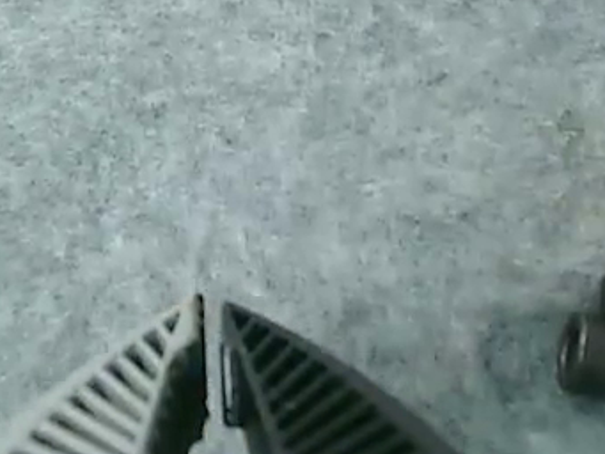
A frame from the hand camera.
* **nearer to lens (pixel (343,422) / pixel (495,119)):** Pixel (343,422)
* **nearer to lens (pixel (492,401) / pixel (557,133)):** Pixel (492,401)
* **pixel (117,82) observed depth:** 248 mm
